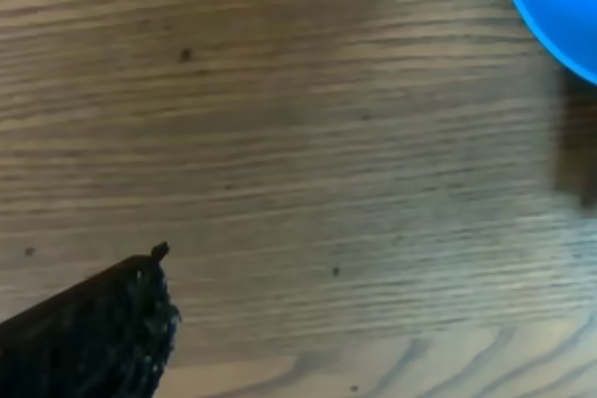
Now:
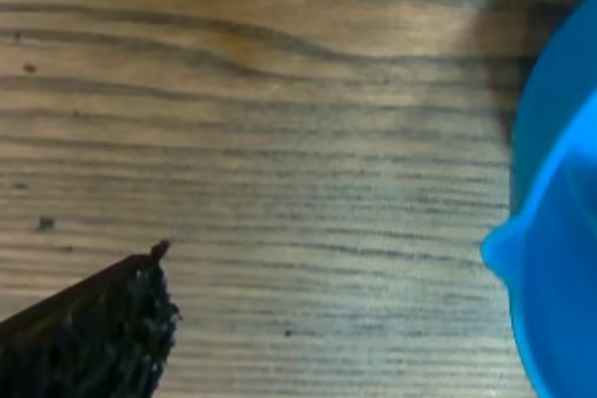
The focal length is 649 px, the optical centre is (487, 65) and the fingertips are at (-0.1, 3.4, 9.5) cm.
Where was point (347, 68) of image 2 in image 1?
out of view
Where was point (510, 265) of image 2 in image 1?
out of view
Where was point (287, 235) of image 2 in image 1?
[354, 36]
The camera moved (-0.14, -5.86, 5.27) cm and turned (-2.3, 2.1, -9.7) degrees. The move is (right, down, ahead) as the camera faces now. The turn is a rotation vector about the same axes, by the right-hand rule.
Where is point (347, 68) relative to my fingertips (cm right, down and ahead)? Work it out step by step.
In image 1: out of view, so can't triangulate
Depth: about 12.3 cm
Right of the camera = (x - centre x) * depth / focal length = (347 - 487) * 12.3 / 649 = -2.7 cm
Down from the camera = (y - centre y) * depth / focal length = (68 - 65) * 12.3 / 649 = 0.1 cm
From the fingertips = (right, down, depth) - fingertips = (-2.7, 0.1, 12.3) - (-0.1, 3.4, 9.5) = (-2.6, -3.3, 2.8) cm
Between the fingers? no
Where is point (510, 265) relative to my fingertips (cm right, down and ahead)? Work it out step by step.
In image 1: out of view, so can't triangulate
Depth: about 8.1 cm
Right of the camera = (x - centre x) * depth / focal length = (510 - 487) * 8.1 / 649 = 0.3 cm
Down from the camera = (y - centre y) * depth / focal length = (265 - 65) * 8.1 / 649 = 2.5 cm
From the fingertips = (right, down, depth) - fingertips = (0.3, 2.5, 8.1) - (-0.1, 3.4, 9.5) = (0.4, -0.9, -1.4) cm
Between the fingers? maybe
